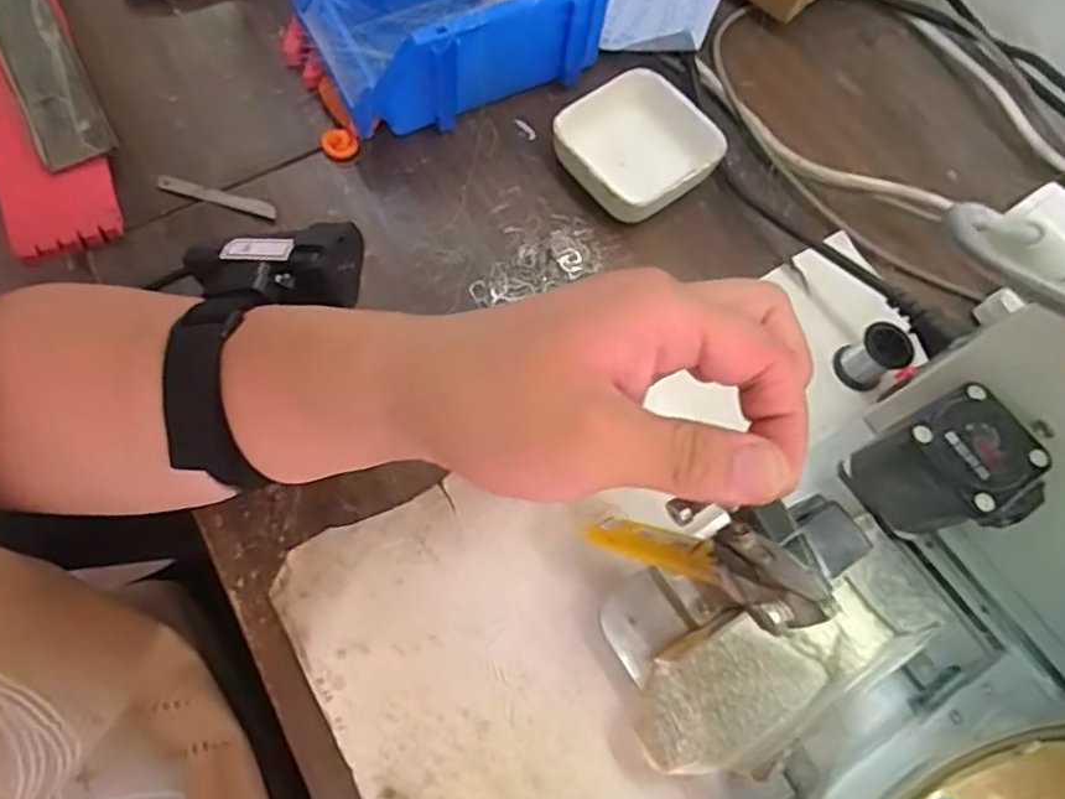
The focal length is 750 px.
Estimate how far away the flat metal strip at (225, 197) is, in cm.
45.4
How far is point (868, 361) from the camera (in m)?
0.39
